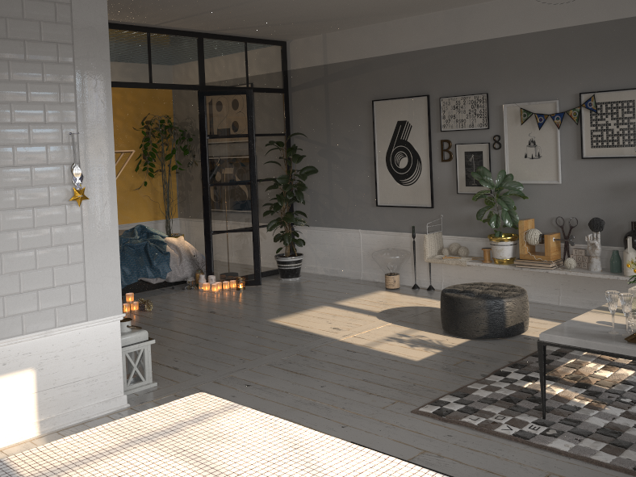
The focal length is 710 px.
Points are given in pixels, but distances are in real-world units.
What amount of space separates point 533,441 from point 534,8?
173 inches

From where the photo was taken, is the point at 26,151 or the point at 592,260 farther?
the point at 592,260

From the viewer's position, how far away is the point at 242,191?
840cm

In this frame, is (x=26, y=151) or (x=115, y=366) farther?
(x=115, y=366)

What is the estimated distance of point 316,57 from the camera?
28.7 ft

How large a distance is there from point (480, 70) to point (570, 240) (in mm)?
1960

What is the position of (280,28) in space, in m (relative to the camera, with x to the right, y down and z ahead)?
(-0.44, -2.43, 8.12)

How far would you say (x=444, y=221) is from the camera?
769 centimetres

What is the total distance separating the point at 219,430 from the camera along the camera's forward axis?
2.15m

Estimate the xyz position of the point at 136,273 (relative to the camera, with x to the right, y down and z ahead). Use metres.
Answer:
(-2.05, 0.38, 8.26)

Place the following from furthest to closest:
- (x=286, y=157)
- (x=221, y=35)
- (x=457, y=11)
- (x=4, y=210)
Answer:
1. (x=286, y=157)
2. (x=221, y=35)
3. (x=457, y=11)
4. (x=4, y=210)

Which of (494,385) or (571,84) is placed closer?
(494,385)

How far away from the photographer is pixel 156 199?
36.1 ft

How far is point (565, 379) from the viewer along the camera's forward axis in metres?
4.70

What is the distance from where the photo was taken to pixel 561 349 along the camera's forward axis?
5.34 metres

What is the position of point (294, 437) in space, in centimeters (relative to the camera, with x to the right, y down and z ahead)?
(-6, 55, 207)

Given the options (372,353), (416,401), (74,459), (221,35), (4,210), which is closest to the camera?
(74,459)

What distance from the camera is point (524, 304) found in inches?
229

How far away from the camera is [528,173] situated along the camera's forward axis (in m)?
6.86

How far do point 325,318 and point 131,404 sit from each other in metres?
2.42

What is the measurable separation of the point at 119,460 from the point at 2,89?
276cm

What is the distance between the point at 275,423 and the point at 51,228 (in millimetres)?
2611

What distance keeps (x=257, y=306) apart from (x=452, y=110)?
2874 millimetres
